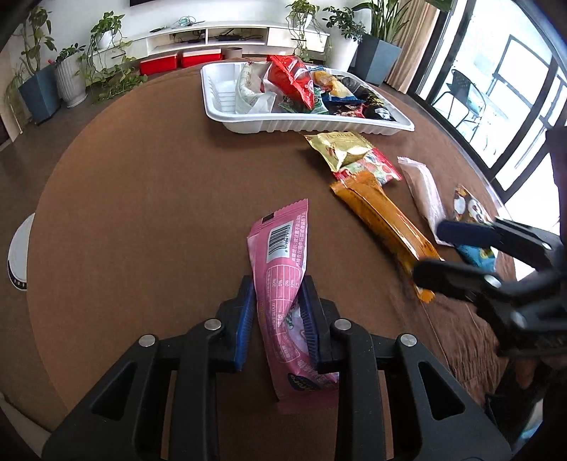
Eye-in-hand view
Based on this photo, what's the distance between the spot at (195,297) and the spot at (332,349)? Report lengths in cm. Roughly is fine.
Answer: Just about 8 centimetres.
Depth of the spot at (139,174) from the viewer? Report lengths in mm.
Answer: 162 millimetres or so.
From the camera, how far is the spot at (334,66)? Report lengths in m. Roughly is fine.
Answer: I'd say 1.63 metres.
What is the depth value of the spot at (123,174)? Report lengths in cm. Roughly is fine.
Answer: Its depth is about 16 centimetres.
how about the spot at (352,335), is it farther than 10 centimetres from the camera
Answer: no
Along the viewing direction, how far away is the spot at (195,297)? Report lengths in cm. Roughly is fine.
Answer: It's roughly 12 centimetres from the lens.
